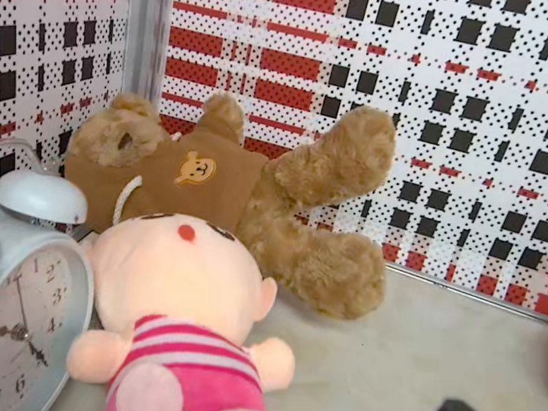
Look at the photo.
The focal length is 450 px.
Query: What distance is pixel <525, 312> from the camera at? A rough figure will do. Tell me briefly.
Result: Pixel <525, 312> sits 22 inches from the camera.
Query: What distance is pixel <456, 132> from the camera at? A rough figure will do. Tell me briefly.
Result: The depth of pixel <456, 132> is 20 inches.
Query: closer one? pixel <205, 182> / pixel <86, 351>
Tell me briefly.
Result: Between pixel <205, 182> and pixel <86, 351>, the one more in the foreground is pixel <86, 351>.
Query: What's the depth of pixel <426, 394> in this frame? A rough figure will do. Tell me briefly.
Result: The estimated depth of pixel <426, 394> from the camera is 14 inches.
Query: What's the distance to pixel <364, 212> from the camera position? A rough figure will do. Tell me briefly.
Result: From the lens, pixel <364, 212> is about 22 inches away.
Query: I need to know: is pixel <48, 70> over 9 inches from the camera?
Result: yes
